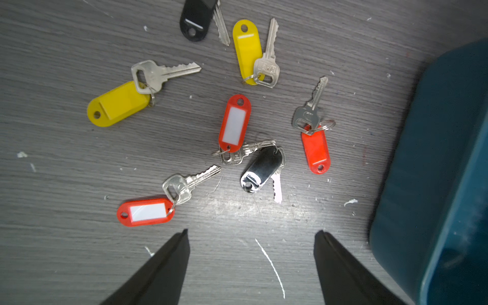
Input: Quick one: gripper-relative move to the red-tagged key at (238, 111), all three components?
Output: left by 0.8 cm, then up by 4.7 cm, then forward by 8.4 cm
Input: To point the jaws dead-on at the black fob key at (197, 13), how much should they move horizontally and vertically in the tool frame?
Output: left by 4.0 cm, then up by 11.6 cm
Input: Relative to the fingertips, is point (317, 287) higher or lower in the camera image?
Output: lower
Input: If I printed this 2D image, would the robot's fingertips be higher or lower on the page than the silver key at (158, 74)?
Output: lower
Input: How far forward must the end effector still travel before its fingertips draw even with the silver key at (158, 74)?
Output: about 8.7 cm
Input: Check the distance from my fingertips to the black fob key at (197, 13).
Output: about 16.0 cm
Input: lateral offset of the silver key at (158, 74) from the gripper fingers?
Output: left by 7.2 cm
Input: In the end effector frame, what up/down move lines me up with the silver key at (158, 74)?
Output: up by 7.5 cm
